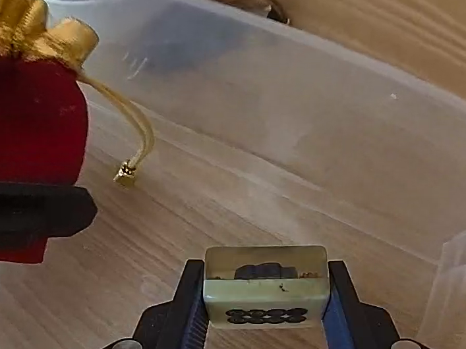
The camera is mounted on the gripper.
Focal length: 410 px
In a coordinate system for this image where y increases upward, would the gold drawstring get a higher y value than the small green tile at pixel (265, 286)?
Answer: Yes
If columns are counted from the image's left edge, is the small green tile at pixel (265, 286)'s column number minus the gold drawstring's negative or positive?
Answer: Positive
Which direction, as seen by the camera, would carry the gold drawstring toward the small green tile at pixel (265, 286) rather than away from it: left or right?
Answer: Right
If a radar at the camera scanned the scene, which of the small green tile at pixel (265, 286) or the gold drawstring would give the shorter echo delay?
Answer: The small green tile
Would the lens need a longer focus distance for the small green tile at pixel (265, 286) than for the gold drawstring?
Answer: No
